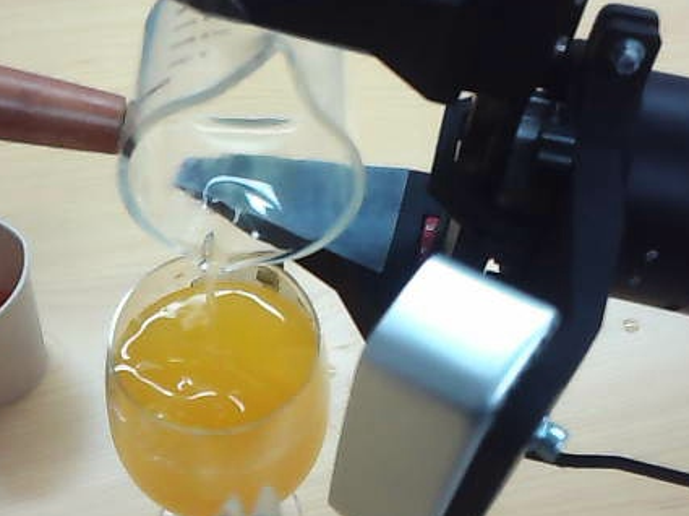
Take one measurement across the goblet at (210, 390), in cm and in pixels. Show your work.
Actual span ≈ 7.0 cm
Edges: (106, 390), (328, 390)
Span in pixels = 328 - 106 = 222 px
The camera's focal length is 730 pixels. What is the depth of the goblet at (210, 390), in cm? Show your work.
Distance = focal length · actual span / span in pixels = 730 · 7.0 / 222 = 23.0 cm
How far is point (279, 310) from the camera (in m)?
0.238
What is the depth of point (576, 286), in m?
0.125
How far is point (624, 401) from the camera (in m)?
0.442
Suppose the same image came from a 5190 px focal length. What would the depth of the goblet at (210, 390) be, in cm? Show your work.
Distance = focal length · actual span / span in pixels = 5190 · 7.0 / 222 = 163.6 cm
